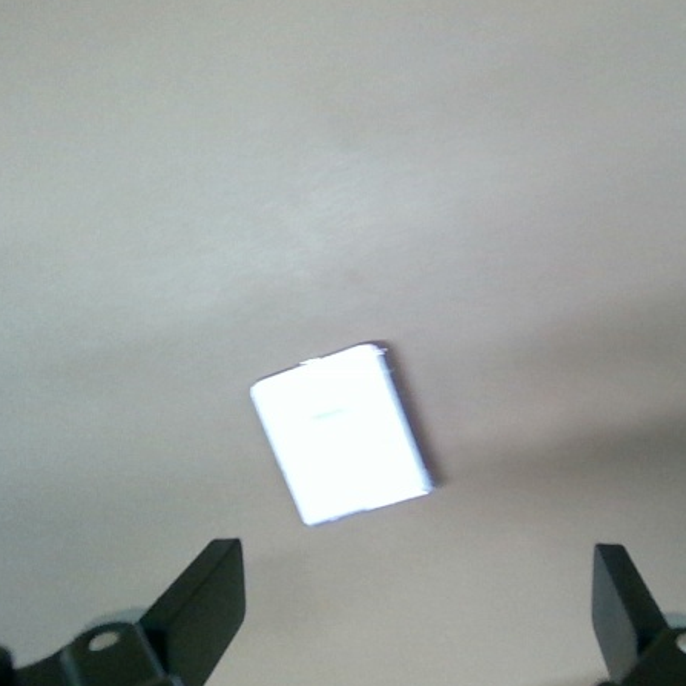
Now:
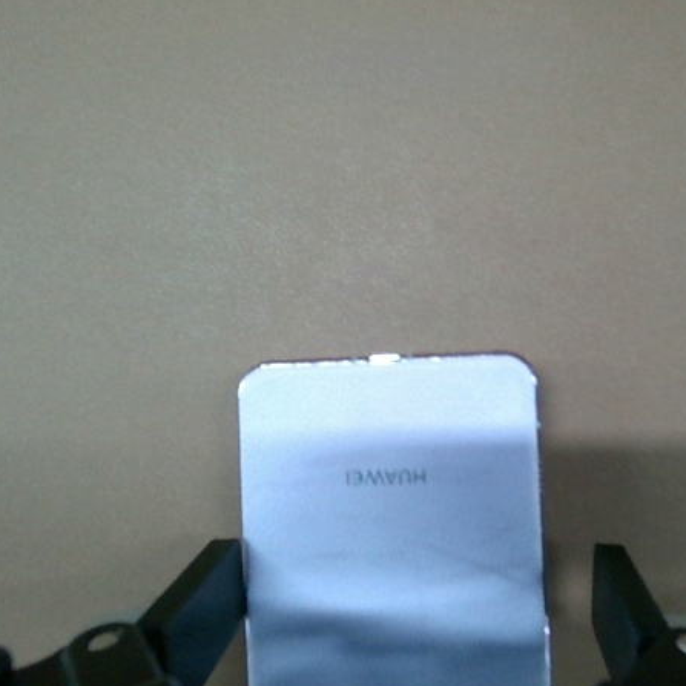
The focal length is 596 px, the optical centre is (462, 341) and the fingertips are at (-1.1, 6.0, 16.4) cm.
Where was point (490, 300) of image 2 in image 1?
[358, 313]
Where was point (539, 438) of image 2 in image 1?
[394, 376]
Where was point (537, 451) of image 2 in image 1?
[394, 384]
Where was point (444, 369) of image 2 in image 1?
[338, 360]
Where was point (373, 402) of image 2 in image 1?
[310, 387]
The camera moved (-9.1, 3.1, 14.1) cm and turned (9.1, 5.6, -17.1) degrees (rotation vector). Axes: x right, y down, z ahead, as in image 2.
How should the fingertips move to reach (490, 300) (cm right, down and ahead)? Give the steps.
Same point in image 1: (358, 313)
Lens distortion: small
Without the rotation = (358, 313) rotated by (-9.1, -5.6, 17.1) degrees = (296, 368)
Shift in x = 296 − 490 = -194 px
Pixels from centre = 296 − 462 = -166 px
Depth = (focal length × move right − pixels from centre × move ahead) ÷ shift = (596 × (-9.1) − (-166) × 14.1) ÷ (-194) = (-5423.6 − (-2340.6)) ÷ (-194) = -3083 ÷ (-194) = 15.9 cm
Right of the camera = (x − centre x) × depth ÷ focal length = (490 − 462) × 15.9 ÷ 596 = 0.7 cm
Down from the camera = (y − centre y) × depth ÷ focal length = (300 − 341) × 15.9 ÷ 596 = -1.1 cm
Offset = (right, down, depth) − fingertips = (0.7, -1.1, 15.9) − (-1.1, 6.0, 16.4) = (1.8, -7.1, -0.5) cm
If I closed now, would that point be between the fingertips? no
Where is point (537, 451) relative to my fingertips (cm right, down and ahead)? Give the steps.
Same point in image 1: (394, 384)
Lens distortion: small
Without the rotation = (394, 384) rotated by (-9.1, -5.6, 17.1) degrees = (308, 449)
Shift in x = 308 − 537 = -229 px
Pixels from centre = 308 − 462 = -154 px
Depth = (focal length × move right − pixels from centre × move ahead) ÷ shift = (596 × (-9.1) − (-154) × 14.1) ÷ (-229) = (-5423.6 − (-2171.4)) ÷ (-229) = -3252.2 ÷ (-229) = 14.2 cm
Right of the camera = (x − centre x) × depth ÷ focal length = (537 − 462) × 14.2 ÷ 596 = 1.8 cm
Down from the camera = (y − centre y) × depth ÷ focal length = (451 − 341) × 14.2 ÷ 596 = 2.6 cm
Offset = (right, down, depth) − fingertips = (1.8, 2.6, 14.2) − (-1.1, 6.0, 16.4) = (2.9, -3.4, -2.2) cm
If I closed now, would that point be between the fingertips? no
